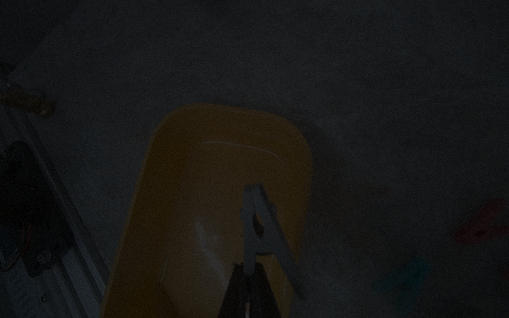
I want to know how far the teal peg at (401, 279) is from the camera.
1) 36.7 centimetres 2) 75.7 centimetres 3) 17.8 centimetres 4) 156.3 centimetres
3)
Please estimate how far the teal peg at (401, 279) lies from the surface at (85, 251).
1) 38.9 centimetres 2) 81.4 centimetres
1)
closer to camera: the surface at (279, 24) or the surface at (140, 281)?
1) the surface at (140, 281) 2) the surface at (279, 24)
1)
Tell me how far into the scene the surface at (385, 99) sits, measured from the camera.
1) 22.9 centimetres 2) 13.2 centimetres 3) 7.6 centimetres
1)
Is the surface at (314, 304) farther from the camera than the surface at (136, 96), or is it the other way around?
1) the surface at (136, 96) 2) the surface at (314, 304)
1)
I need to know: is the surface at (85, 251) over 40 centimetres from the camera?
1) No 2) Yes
1)
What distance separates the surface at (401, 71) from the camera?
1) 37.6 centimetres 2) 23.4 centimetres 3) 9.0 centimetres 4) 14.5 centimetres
2)
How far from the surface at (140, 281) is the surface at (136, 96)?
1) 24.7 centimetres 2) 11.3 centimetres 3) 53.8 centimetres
1)
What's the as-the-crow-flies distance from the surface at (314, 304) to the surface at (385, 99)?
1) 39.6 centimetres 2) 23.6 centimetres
2)
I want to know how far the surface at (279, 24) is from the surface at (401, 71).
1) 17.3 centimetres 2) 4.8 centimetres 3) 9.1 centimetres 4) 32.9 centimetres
1)
